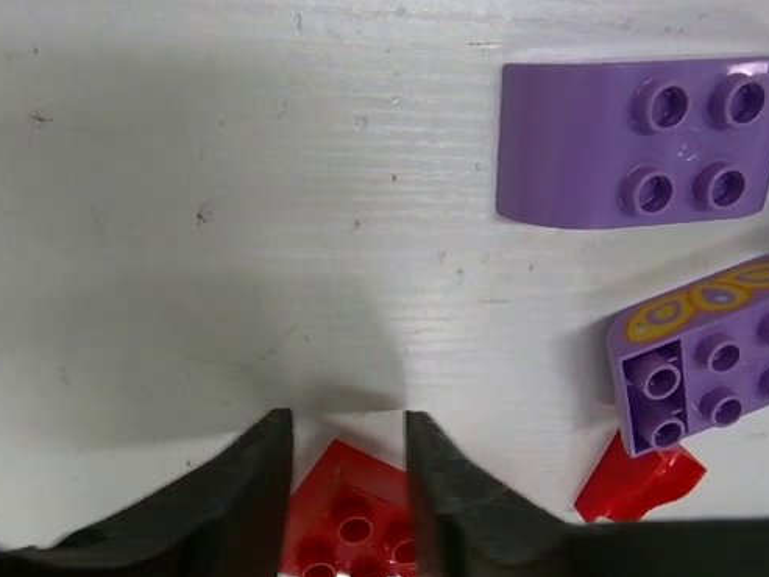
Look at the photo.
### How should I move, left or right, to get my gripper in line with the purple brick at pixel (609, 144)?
Right.

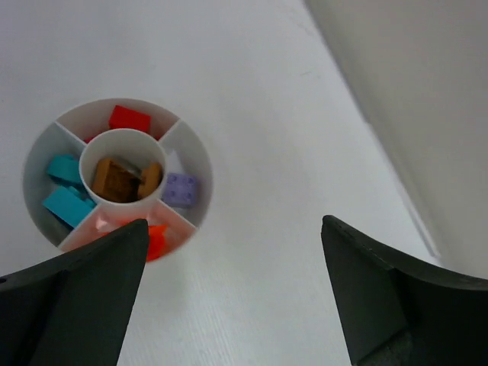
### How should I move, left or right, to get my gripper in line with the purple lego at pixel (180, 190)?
Left.

